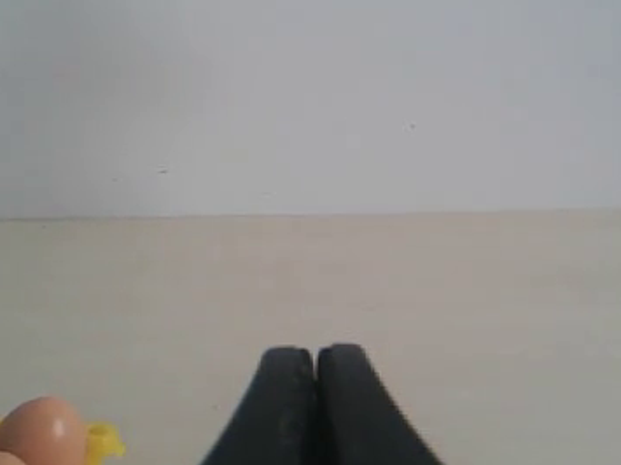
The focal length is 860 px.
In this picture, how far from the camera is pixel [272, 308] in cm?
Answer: 60.2 cm
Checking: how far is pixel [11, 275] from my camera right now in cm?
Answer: 64.9 cm
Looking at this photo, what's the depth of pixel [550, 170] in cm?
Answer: 71.2 cm
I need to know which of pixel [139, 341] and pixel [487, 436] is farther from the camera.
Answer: Pixel [139, 341]
